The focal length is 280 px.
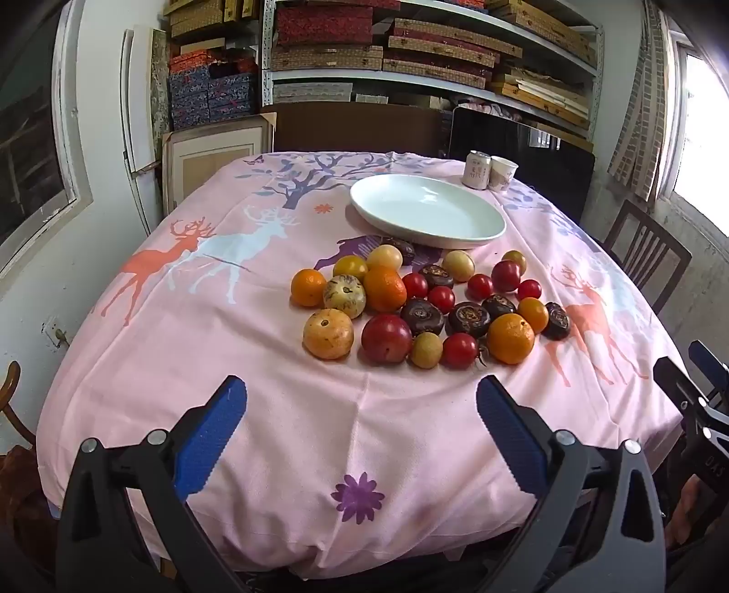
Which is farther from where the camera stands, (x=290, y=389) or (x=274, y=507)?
(x=290, y=389)

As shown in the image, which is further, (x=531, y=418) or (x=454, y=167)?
(x=454, y=167)

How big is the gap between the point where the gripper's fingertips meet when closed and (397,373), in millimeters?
101

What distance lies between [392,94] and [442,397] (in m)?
1.528

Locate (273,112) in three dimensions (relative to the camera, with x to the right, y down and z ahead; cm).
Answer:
(-41.8, -90.2, 108.4)

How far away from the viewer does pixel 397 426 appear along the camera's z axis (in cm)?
16.6

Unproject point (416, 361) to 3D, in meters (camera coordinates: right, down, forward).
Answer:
(0.046, 0.051, 0.225)

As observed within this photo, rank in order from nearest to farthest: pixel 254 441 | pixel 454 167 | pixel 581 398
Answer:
1. pixel 254 441
2. pixel 581 398
3. pixel 454 167

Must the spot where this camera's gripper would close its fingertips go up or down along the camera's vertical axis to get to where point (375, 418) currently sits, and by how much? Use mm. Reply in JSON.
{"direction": "down", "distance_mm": 42}

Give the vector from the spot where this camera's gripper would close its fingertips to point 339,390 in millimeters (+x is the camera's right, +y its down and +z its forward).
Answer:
(-16, 34, 75)

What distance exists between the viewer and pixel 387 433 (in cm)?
16.4

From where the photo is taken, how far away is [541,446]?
2.37 inches

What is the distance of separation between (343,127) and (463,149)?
601 mm

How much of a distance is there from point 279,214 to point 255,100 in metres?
1.213

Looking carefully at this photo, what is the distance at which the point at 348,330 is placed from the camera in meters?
0.227

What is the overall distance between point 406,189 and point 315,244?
0.248m

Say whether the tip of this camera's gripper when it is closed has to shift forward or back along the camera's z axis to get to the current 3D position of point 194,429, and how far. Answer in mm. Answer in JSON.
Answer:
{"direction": "back", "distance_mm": 63}

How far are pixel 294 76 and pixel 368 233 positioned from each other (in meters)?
1.221

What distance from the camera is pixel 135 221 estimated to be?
3.507 ft

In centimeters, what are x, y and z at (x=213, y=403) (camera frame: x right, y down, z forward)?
(-5.0, 3.5, 8.2)

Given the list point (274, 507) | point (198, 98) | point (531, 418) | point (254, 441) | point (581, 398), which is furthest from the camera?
point (198, 98)

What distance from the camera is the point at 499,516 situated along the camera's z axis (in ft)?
0.406

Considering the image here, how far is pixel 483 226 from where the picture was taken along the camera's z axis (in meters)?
0.427

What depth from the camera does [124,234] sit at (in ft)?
3.294

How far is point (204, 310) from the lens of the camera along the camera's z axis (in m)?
0.251

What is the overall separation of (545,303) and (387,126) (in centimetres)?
123.2

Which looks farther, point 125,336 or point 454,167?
point 454,167
